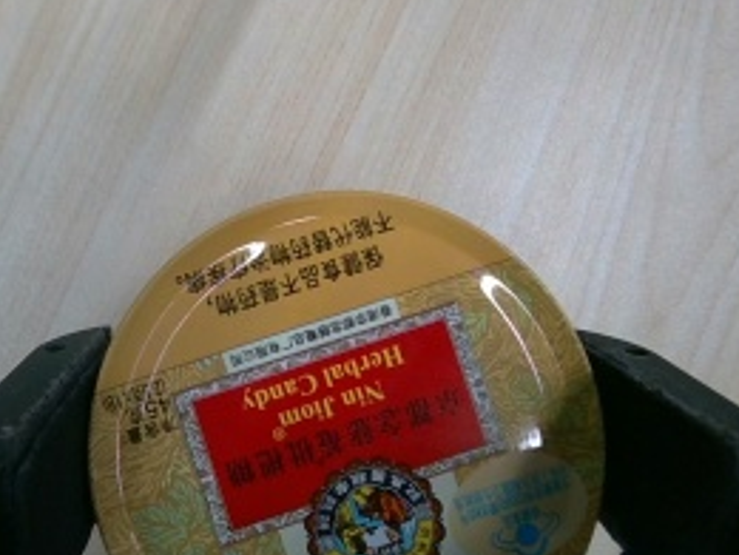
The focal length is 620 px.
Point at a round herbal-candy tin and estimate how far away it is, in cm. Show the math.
Location: (345, 434)
Opposite edges: (92, 431), (601, 431)
Span in pixels = 601 − 92 = 509 px
Real span ≈ 6.7 cm
Distance = focal length × real span ÷ span in pixels = 620 × 6.7 ÷ 509 = 8.2 cm
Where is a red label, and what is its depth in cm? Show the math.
Location: (376, 402)
Opposite edges: (214, 466), (464, 382)
Span in pixels = √((464 − 214)² + (466 − 382)²) = 264 px
Real span ≈ 3.4 cm
Distance = focal length × real span ÷ span in pixels = 620 × 3.4 ÷ 264 = 8.0 cm
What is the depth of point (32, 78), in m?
0.133
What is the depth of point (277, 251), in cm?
8.1
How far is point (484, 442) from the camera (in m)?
0.080
